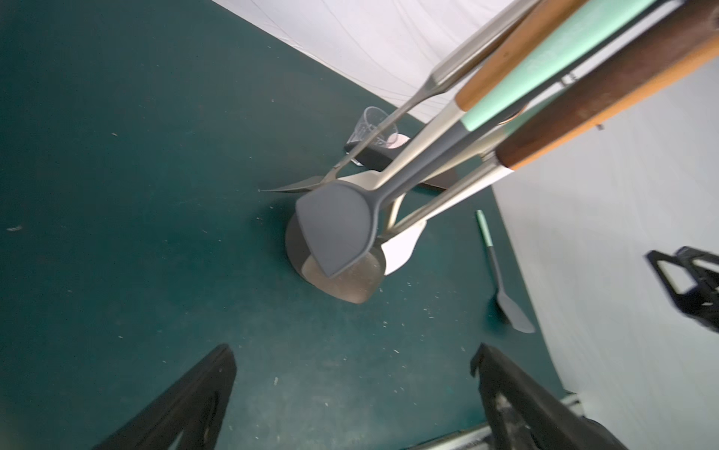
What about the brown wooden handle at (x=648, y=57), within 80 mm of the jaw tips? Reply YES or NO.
NO
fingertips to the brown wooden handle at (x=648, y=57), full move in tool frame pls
right 134 mm, up 97 mm, forward 71 mm
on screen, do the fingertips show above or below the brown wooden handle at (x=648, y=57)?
below
